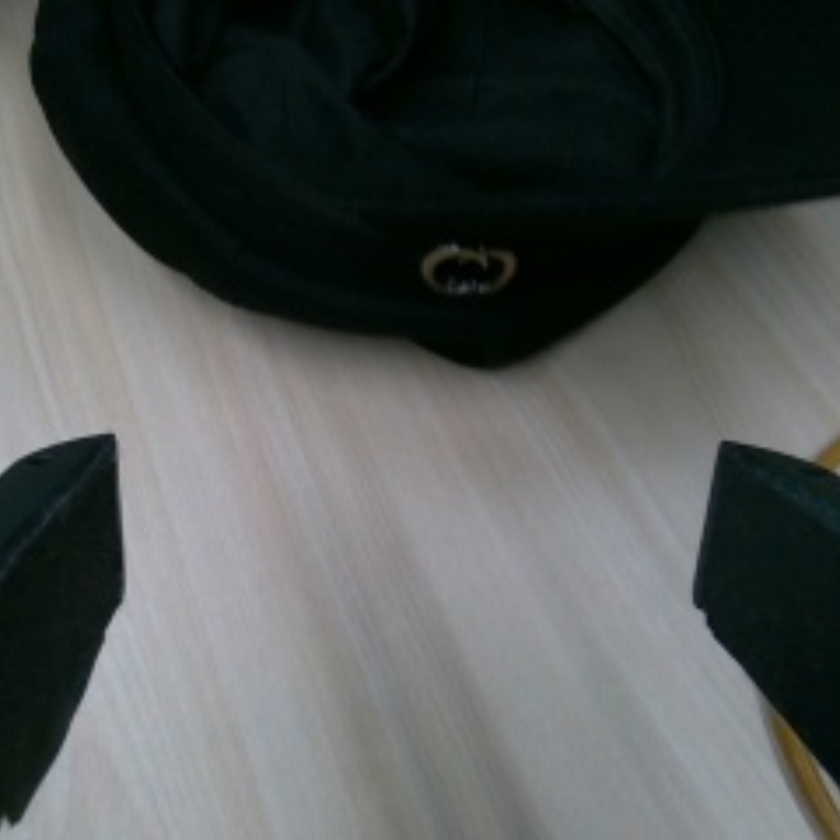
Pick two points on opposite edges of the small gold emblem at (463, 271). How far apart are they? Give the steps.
Physical size ≈ 2.5 cm
Endpoints: (421, 271), (516, 271)
Apparent size = 516 - 421 = 95 px
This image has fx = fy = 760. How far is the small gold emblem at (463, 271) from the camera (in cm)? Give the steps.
Depth = focal length × physical size / apparent size = 760 × 2.5 / 95 = 20.0 cm
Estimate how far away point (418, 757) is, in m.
0.18
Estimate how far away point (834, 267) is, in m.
0.24
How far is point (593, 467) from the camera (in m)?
0.21
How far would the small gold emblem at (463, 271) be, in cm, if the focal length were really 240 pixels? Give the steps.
Depth = focal length × physical size / apparent size = 240 × 2.5 / 95 = 6.3 cm
